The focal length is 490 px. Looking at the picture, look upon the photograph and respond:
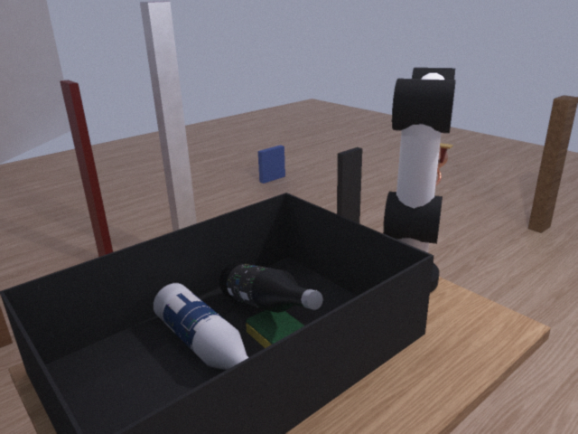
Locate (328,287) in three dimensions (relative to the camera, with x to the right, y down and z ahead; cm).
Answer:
(8.6, 15.4, 106.6)

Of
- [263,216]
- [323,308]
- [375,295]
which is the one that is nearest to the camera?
[375,295]

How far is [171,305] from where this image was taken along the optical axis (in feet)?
2.978

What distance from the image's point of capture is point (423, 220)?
0.968 meters

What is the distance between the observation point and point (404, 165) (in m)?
0.968

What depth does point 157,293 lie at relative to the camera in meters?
0.978

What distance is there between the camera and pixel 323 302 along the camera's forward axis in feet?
3.337

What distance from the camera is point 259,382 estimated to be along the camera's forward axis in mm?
648

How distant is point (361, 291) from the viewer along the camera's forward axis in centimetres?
101.9

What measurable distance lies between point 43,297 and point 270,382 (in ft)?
1.423

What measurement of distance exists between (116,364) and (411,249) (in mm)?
562

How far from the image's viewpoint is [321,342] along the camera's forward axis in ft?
2.336

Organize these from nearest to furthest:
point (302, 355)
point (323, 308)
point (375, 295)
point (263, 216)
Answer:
point (302, 355) < point (375, 295) < point (323, 308) < point (263, 216)

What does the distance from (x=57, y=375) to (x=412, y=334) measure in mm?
628

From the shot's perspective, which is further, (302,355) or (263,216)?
(263,216)

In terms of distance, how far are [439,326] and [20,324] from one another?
717mm

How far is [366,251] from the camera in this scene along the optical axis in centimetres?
97.2

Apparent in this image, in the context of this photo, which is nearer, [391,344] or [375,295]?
[375,295]

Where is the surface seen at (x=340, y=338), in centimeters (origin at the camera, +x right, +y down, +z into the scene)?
(7.9, 18.4, 74.1)

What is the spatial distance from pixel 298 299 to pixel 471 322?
37.9 centimetres

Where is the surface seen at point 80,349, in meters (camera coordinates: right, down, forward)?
(-0.385, 0.245, 0.905)

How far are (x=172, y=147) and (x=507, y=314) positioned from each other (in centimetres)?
184.9
